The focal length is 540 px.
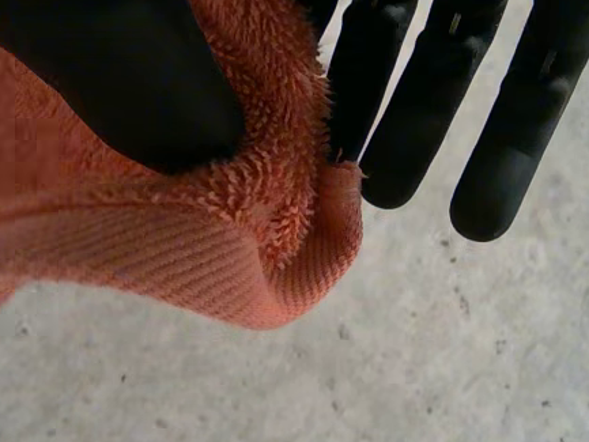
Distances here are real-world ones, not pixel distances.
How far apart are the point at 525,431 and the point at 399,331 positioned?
0.209m

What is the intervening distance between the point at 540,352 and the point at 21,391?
0.591 m

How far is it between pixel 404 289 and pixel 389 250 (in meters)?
0.048

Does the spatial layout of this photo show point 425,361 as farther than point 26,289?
Yes

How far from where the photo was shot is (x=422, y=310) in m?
0.628

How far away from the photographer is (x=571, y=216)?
2.416 feet

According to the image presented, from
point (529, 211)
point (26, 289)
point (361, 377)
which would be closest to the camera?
point (26, 289)

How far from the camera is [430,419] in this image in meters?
0.604

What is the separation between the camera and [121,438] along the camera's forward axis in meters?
0.507

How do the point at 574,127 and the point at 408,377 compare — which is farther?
the point at 574,127

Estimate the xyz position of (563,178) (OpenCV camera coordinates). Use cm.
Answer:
(38.3, -6.0, 74.5)

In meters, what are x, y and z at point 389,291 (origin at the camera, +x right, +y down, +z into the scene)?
(0.111, 0.082, 0.621)

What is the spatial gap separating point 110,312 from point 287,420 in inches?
8.29

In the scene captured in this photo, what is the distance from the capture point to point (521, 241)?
699mm

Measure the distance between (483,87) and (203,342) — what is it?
19.78 inches

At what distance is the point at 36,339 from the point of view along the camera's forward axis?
1.647 feet

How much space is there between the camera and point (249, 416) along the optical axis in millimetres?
545

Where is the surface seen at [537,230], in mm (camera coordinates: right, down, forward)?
(330, 13, 713)

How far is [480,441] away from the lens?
618 mm

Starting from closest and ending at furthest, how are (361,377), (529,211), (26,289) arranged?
(26,289)
(361,377)
(529,211)

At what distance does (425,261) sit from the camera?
0.643 meters

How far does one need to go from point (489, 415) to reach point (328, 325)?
230 millimetres

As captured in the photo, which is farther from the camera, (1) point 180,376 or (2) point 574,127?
(2) point 574,127
